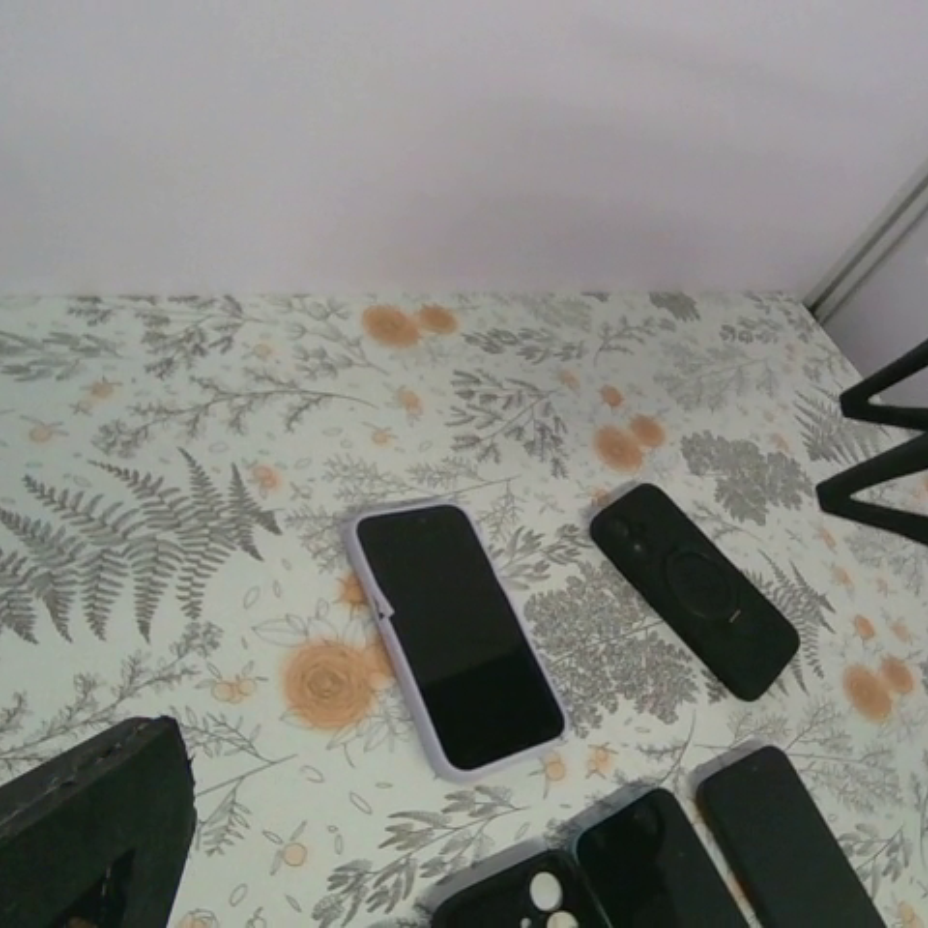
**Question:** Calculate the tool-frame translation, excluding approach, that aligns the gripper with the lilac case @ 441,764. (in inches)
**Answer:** To line the gripper up with the lilac case @ 441,764 in its own frame, it should move 2.5 in to the left and 8.7 in down.

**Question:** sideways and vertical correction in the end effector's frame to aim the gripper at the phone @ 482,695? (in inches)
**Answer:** The alignment correction needed for the phone @ 482,695 in the gripper's own frame is 1.9 in to the left and 8.3 in down.

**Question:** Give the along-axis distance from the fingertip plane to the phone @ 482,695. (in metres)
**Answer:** Still 0.258 m.

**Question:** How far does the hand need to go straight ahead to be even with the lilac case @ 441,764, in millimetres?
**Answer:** About 221 mm, forward only.

